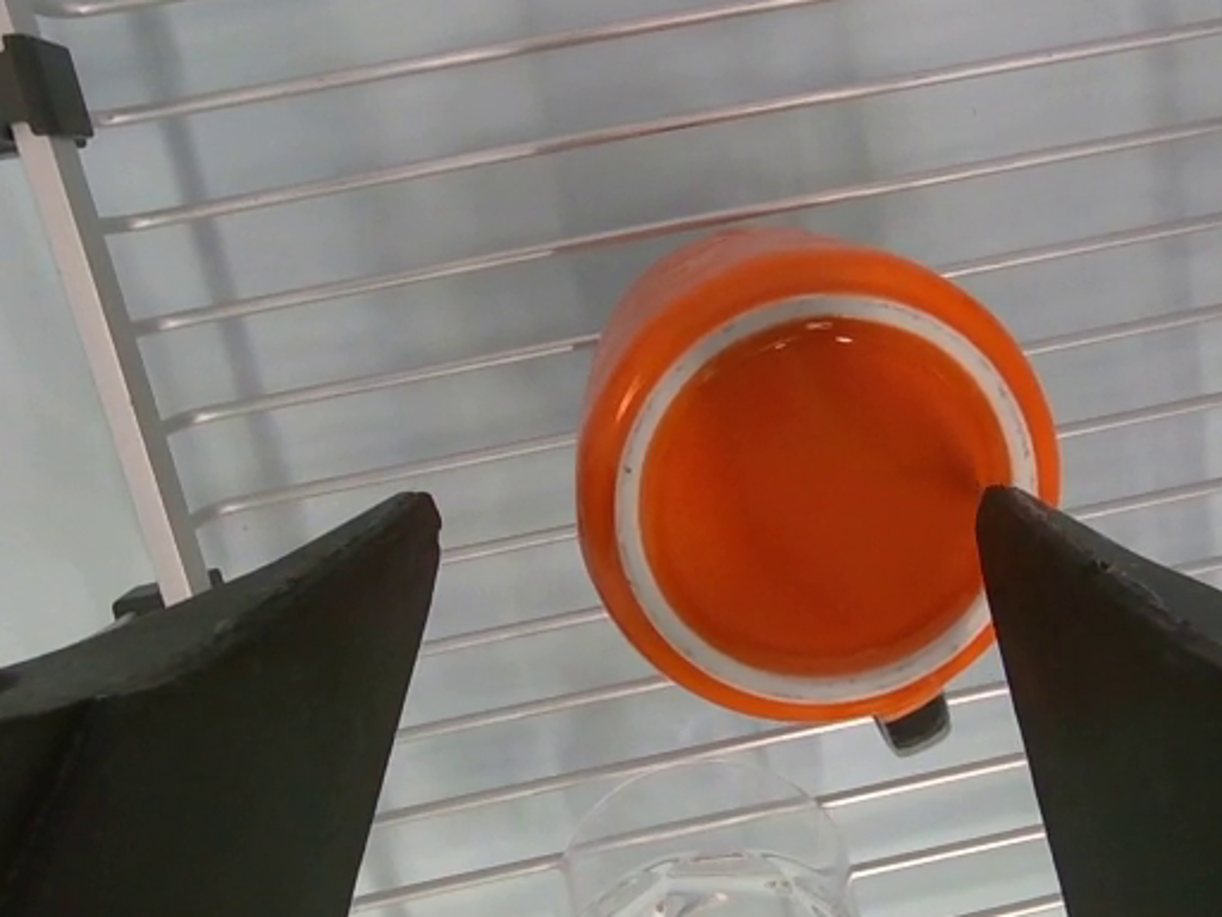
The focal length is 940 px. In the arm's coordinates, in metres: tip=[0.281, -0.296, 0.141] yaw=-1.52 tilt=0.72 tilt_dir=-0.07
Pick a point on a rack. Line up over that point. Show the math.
Rack: at (94, 335)
Spot straight below the gripper: (702, 501)
Gap right in the picture ≈ -0.126 m
Gap up in the picture ≈ 0.024 m
Picture right, in the arm's axes = (cos(yaw), sin(yaw)) = (cos(-1.52), sin(-1.52)) = (0.051, -0.999)
Picture up, in the arm's axes = (-sin(yaw), cos(yaw)) = (0.999, 0.051)
Move = gap right · picture right + gap up · picture up = -0.126 · (0.051, -0.999) + 0.024 · (0.999, 0.051) = (0.018, 0.127) m
Target = tip + move = (0.281, -0.296) + (0.018, 0.127) = (0.299, -0.169) m
Distance to move = √(0.018² + 0.127²) = 0.128 m
Lined up before moving (within 0.02 m)? 0.128 ≥ 0.02, so no
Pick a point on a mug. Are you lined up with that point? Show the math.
Mug: at (803, 469)
Spot straight below the gripper: (702, 501)
Gap right in the picture ≈ 0.017 m
Gap up in the picture ≈ 0.005 m
Picture right, in the arm's axes = (cos(yaw), sin(yaw)) = (cos(-1.52), sin(-1.52)) = (0.051, -0.999)
Picture up, in the arm's axes = (-sin(yaw), cos(yaw)) = (0.999, 0.051)
Move = gap right · picture right + gap up · picture up = 0.017 · (0.051, -0.999) + 0.005 · (0.999, 0.051) = (0.006, -0.017) m
Target = tip + move = (0.281, -0.296) + (0.006, -0.017) = (0.287, -0.313) m
Distance to move = √(0.006² + (-0.017)²) = 0.018 m
Lined up (within 0.02 m)? 0.018 < 0.02, so yes
